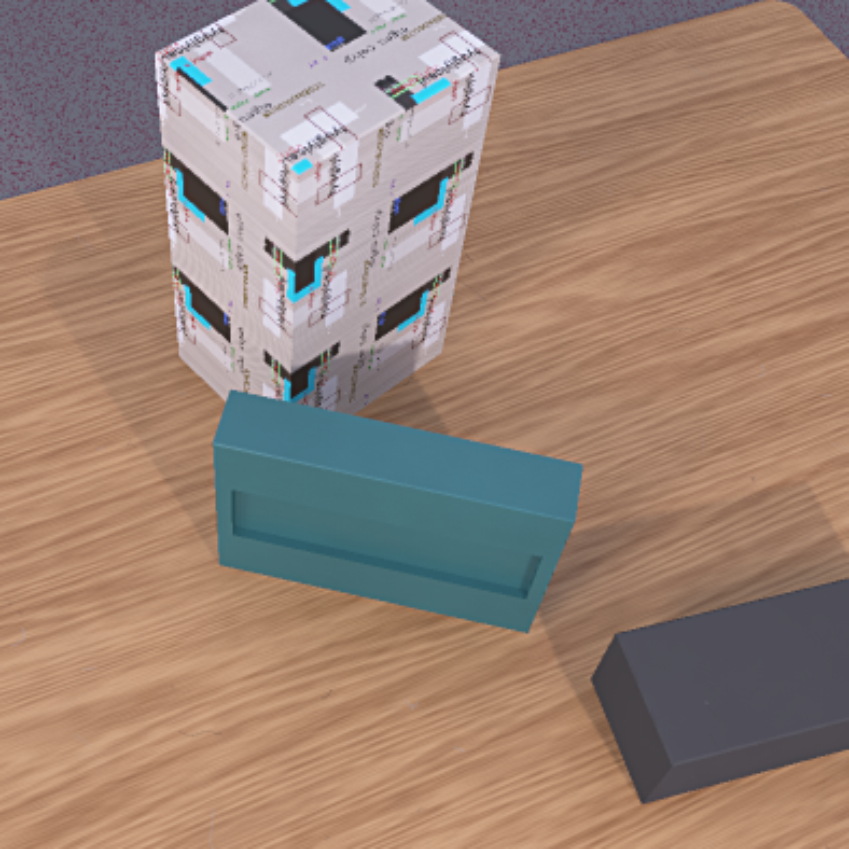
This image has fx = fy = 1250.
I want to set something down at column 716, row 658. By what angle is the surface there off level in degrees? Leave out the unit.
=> 0
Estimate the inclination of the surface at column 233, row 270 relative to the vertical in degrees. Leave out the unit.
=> 0
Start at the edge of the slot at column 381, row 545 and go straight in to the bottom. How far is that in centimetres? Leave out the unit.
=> 0.4
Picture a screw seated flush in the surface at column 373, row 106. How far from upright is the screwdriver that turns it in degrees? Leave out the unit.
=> 0
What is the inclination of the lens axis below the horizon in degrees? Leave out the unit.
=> 54
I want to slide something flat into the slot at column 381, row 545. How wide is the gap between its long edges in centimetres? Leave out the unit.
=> 3.0
